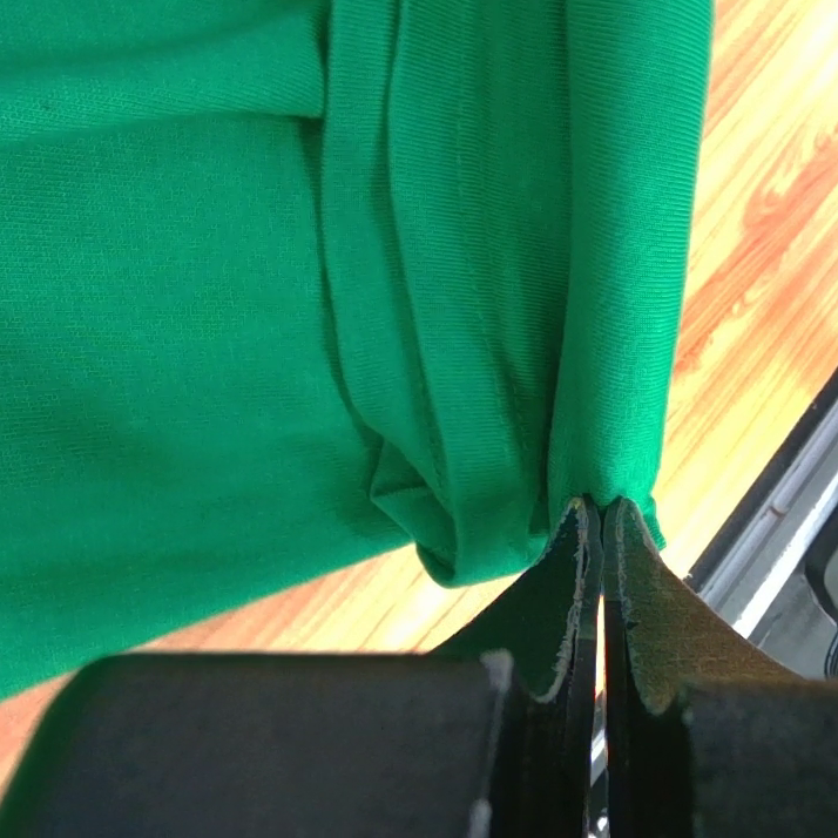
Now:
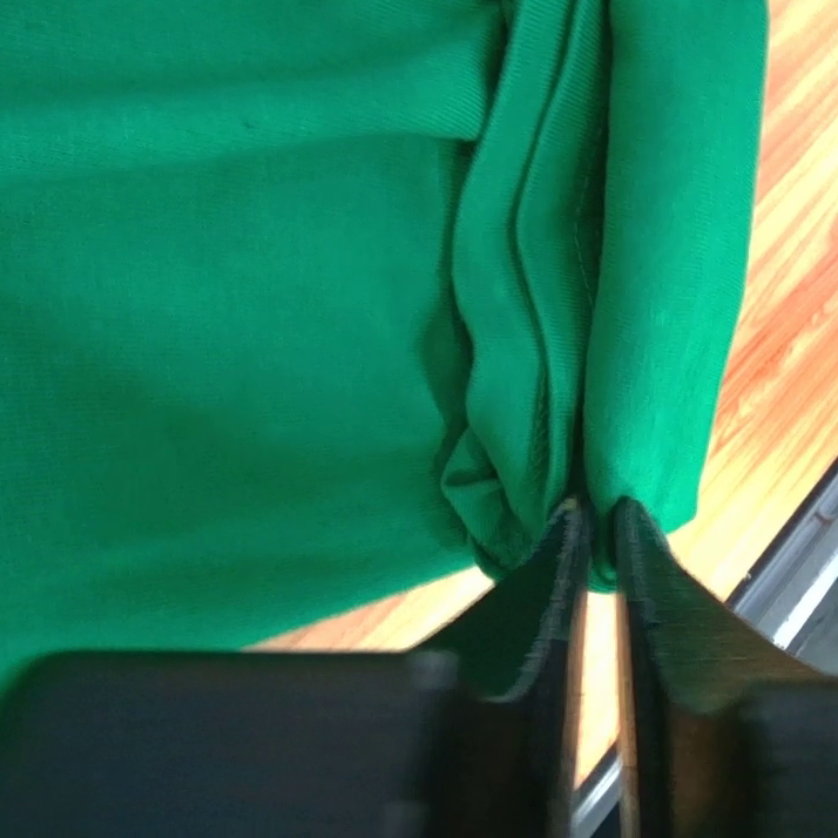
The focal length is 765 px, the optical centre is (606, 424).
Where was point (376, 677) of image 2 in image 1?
on the gripper
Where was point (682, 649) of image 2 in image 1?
on the gripper
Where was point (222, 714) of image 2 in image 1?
on the gripper
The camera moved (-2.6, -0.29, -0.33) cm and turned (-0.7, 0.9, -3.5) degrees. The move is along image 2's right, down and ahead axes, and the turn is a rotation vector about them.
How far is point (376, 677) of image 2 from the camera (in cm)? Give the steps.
In image 1: it moves with the camera, so can't triangulate
Depth by eye ≈ 3.3 cm
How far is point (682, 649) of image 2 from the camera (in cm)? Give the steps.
In image 1: it moves with the camera, so can't triangulate
Depth by eye ≈ 7.8 cm
